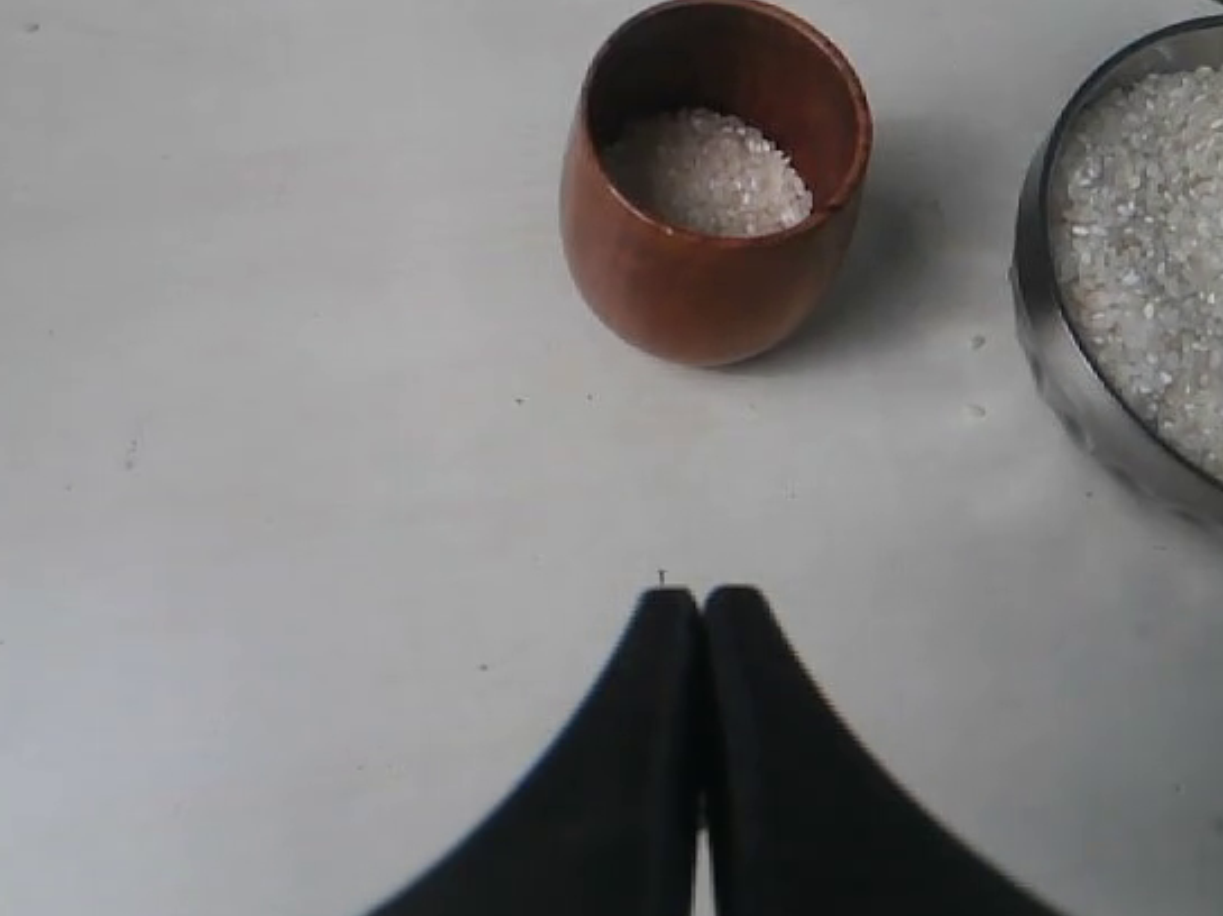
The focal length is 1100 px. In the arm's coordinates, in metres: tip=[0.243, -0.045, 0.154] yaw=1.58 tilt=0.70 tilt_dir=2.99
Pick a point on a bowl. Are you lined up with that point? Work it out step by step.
Bowl: at (699, 299)
Going straight down, the gripper lands at: (601, 723)
Gap right in the image ≈ 0.016 m
Gap up in the image ≈ 0.093 m
Image right, in the arm's axes = (cos(yaw), sin(yaw)) = (cos(1.58), sin(1.58)) = (-0.009, 1.000)
Image up, in the arm's axes = (-sin(yaw), cos(yaw)) = (-1.000, -0.009)
Move = gap right × image right + gap up × image up = 0.016 × (-0.009, 1.000) + 0.093 × (-1.000, -0.009) = (-0.093, 0.015) m
Target = tip + move = (0.243, -0.045) + (-0.093, 0.015) = (0.150, -0.030) m
Length of the move = √((-0.093)² + 0.015²) = 0.094 m
Lined up (within 0.02 m)? 0.094 ≥ 0.02, so no
